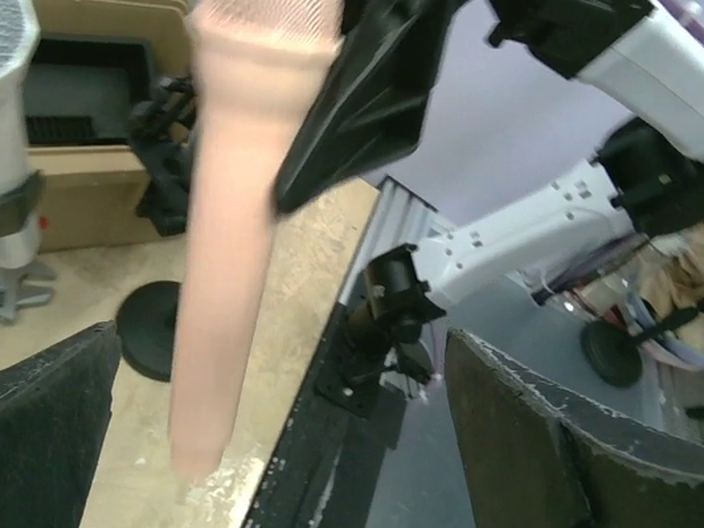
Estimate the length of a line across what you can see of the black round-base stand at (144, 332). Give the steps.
Real size ~ 9.6 cm
Opposite edges: (140, 374), (150, 283)
Size in pixels = sqrt((150 - 140)**2 + (374 - 283)**2) = 92 px
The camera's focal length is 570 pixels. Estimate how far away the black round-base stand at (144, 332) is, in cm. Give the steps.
Depth = focal length * real size / size in pixels = 570 * 9.6 / 92 = 59.5 cm
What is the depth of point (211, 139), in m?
0.192
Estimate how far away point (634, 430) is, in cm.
8.3
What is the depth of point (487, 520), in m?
0.111
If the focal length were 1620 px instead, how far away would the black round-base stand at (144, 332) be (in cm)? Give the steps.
Depth = focal length * real size / size in pixels = 1620 * 9.6 / 92 = 169.0 cm
